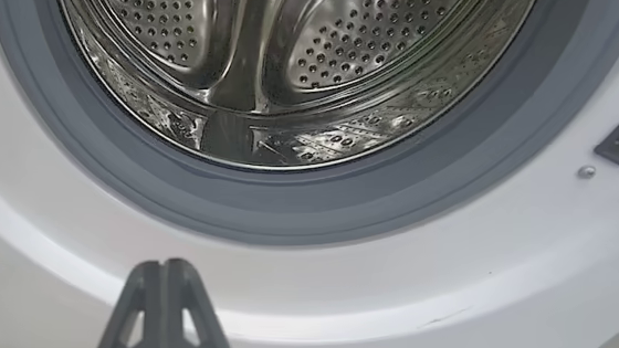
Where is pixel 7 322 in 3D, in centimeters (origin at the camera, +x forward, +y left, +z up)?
(39.8, 24.5, -12.0)

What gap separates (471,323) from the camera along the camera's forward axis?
1.313 feet

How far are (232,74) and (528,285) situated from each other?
0.455 metres

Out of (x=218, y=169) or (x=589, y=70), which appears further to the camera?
(x=218, y=169)

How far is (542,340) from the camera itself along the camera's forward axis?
413 mm

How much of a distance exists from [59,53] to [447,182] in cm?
25.4

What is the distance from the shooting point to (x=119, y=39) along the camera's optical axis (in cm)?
68.5

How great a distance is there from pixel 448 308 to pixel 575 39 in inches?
7.27

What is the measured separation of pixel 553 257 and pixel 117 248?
11.48 inches

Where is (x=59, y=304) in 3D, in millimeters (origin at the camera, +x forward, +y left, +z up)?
(387, 191, -100)

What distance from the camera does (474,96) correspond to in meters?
0.391

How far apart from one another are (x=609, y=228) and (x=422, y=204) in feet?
0.354

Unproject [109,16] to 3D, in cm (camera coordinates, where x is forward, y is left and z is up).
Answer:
(67.5, 24.7, 20.0)

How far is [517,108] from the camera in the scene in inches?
13.53

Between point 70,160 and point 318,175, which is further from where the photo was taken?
point 318,175

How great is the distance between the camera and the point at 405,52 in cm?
73.2

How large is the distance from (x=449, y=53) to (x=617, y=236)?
1.222ft

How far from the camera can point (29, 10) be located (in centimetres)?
29.5

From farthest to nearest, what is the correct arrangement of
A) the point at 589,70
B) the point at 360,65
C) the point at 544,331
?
1. the point at 360,65
2. the point at 544,331
3. the point at 589,70

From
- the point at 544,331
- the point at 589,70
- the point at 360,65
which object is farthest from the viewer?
the point at 360,65

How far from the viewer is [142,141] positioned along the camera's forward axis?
395 millimetres

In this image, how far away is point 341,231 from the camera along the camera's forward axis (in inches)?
14.98

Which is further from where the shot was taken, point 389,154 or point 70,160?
point 389,154
